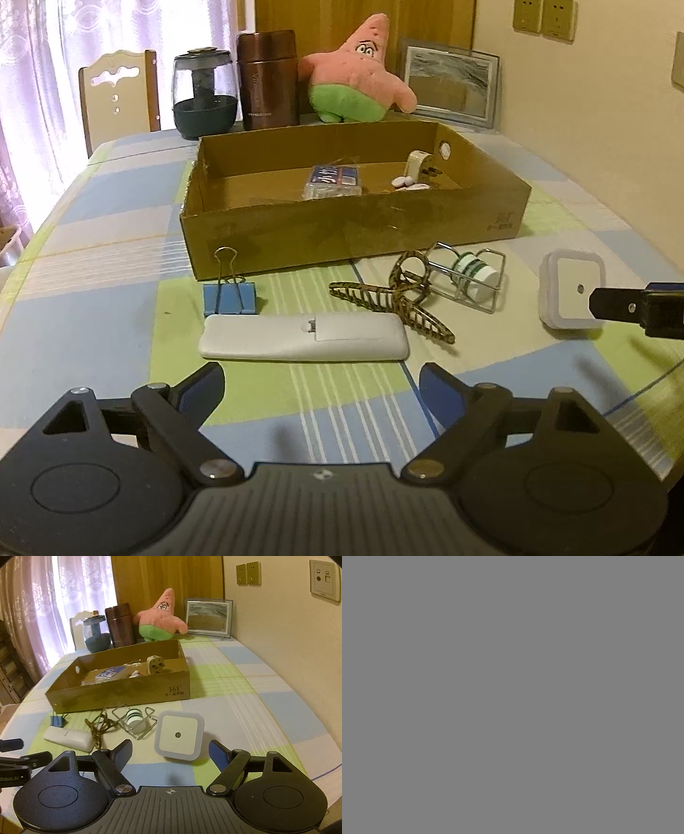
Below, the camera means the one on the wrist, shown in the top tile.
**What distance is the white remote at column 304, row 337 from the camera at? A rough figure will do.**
roughly 24 centimetres

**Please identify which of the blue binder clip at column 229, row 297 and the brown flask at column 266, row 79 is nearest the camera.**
the blue binder clip

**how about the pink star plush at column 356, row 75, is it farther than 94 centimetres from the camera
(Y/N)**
N

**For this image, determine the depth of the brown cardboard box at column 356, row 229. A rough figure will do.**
roughly 30 centimetres

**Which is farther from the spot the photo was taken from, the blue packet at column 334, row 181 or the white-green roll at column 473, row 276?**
the blue packet

